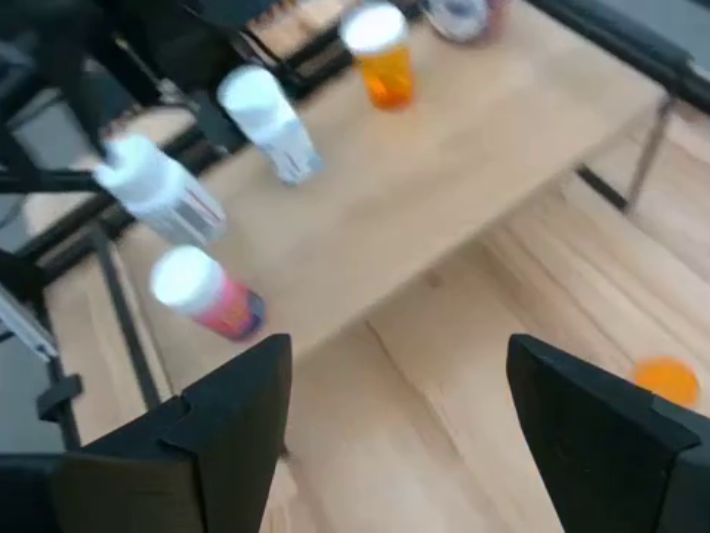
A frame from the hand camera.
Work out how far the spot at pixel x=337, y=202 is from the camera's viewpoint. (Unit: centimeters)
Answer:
37.3 centimeters
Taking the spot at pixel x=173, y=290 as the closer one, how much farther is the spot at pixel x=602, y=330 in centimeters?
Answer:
13.1 centimeters
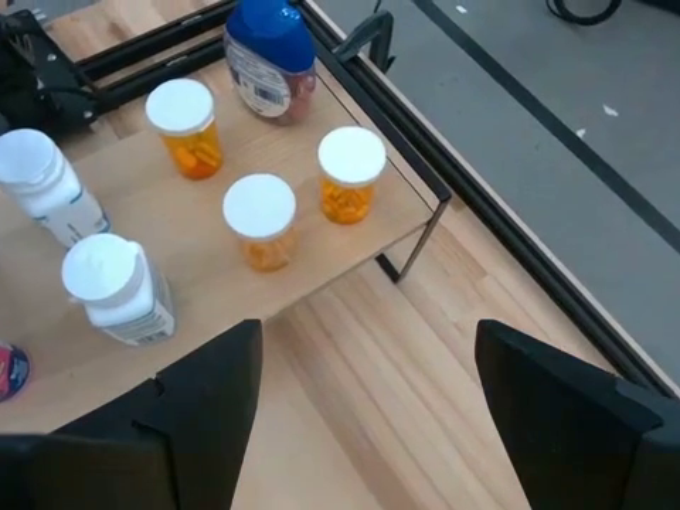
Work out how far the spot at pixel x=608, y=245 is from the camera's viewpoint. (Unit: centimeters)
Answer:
151.6 centimeters
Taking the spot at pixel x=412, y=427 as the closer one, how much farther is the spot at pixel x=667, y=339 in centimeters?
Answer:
95.7 centimeters
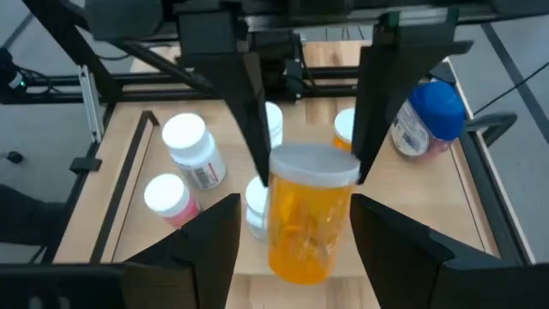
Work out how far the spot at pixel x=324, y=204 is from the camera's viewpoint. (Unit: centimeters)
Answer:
13.3 centimeters
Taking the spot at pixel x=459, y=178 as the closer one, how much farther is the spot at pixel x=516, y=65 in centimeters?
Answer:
143.4 centimeters
